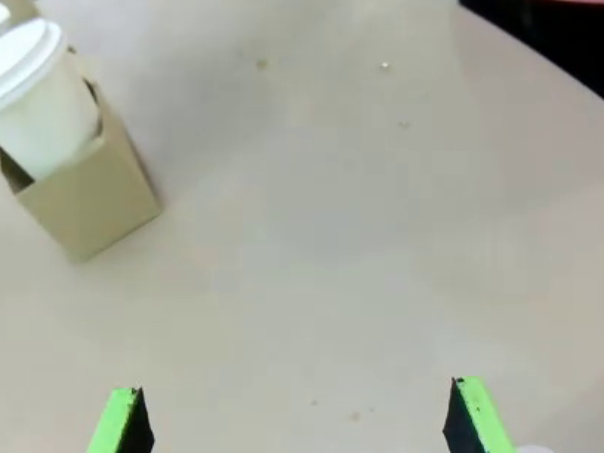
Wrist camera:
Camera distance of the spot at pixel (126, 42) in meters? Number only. 0.624
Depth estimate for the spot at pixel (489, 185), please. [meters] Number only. 0.368
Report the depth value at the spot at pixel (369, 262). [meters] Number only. 0.355
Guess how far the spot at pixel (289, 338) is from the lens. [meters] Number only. 0.336
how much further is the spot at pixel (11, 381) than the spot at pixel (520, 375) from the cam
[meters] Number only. 0.080
